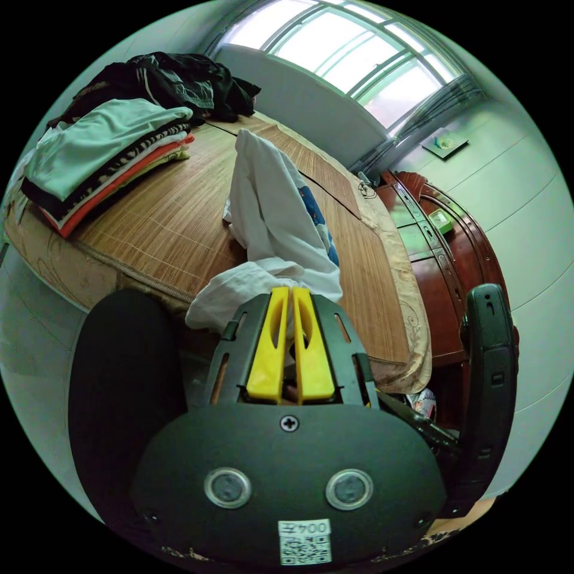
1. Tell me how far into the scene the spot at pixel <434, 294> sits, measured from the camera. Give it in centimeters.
119.1 centimeters.
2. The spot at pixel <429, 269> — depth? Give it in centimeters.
132.6 centimeters.
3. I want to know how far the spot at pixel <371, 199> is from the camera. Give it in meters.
2.010 meters.
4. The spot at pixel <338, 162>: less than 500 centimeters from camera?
Yes.
